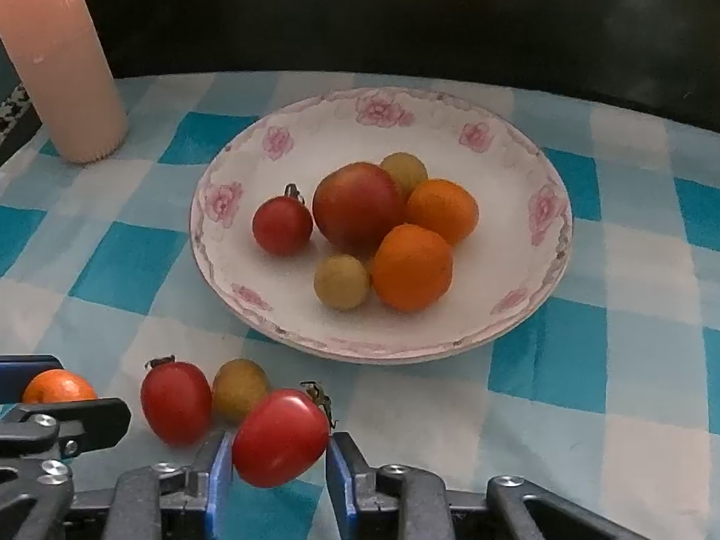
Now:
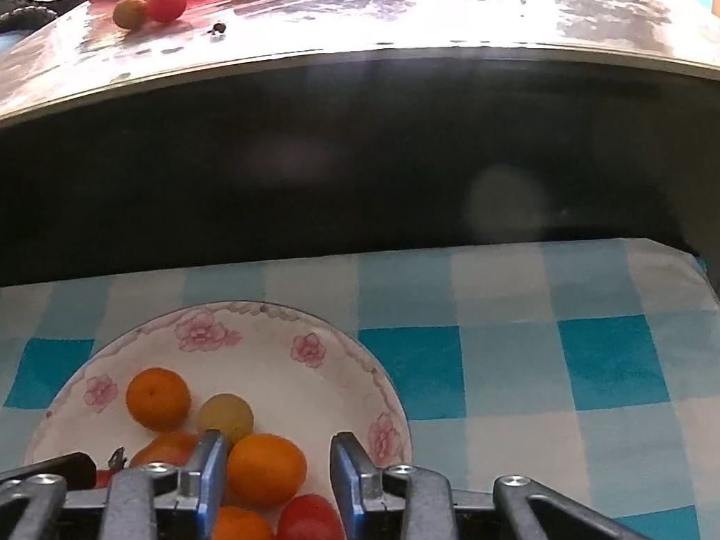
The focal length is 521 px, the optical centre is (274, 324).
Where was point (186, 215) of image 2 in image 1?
[369, 22]
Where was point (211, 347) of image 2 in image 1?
[385, 124]
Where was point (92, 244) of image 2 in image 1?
[268, 37]
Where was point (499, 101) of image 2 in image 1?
out of view
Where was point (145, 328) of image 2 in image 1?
[328, 97]
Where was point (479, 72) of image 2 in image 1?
out of view
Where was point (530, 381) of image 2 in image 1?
[652, 211]
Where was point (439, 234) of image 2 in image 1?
[582, 86]
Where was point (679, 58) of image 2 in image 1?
out of view
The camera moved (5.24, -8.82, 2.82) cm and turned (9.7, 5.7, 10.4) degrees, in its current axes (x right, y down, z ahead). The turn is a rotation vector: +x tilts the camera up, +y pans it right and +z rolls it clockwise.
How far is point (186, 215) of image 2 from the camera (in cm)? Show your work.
Match in image 1: (369, 22)
Lens distortion: too large to triangulate
Depth ~ 30.6 cm
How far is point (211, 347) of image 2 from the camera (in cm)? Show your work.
Match in image 1: (385, 124)
Lens distortion: too large to triangulate
Depth ~ 27.9 cm
